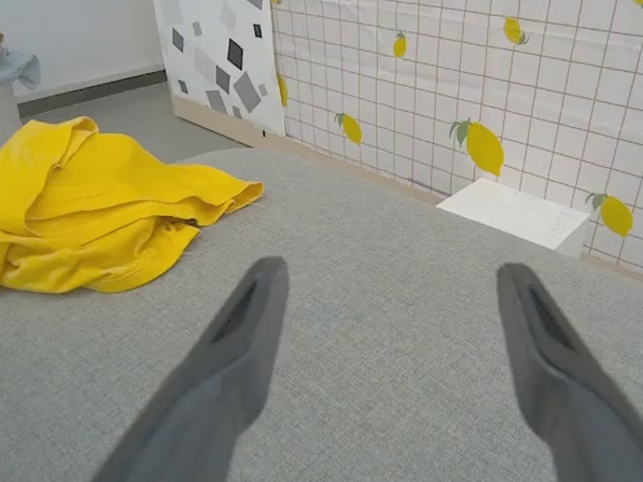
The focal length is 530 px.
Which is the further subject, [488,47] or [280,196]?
[488,47]

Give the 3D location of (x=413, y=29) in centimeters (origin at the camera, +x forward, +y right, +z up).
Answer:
(96.8, 17.2, 39.5)

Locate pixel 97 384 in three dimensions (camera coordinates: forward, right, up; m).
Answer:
(0.310, -0.124, -0.080)

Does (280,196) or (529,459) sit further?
(280,196)

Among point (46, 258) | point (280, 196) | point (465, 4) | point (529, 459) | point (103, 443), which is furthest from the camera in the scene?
point (465, 4)

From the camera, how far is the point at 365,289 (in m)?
0.362

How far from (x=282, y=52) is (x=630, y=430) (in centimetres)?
128.3

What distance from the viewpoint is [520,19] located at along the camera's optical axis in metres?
0.813

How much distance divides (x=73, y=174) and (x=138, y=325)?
0.457 ft

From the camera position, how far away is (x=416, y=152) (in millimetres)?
1088

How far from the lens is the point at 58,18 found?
1.810 meters

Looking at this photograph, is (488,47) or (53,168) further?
(488,47)

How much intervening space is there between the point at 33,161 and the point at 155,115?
1.481 metres

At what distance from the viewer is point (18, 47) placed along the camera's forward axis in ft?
5.804

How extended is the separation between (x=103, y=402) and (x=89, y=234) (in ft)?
0.442

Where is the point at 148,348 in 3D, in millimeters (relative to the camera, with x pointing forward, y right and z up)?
(331, -103, -64)

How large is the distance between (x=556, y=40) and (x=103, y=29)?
165.3cm

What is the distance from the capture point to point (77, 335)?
1.139 ft

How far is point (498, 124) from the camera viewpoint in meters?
0.920

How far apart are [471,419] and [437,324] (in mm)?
74

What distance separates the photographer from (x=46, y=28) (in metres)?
1.800

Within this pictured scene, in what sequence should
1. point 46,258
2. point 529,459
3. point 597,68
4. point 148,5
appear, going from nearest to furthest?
point 529,459 → point 46,258 → point 597,68 → point 148,5

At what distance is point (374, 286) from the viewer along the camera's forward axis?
0.366 meters
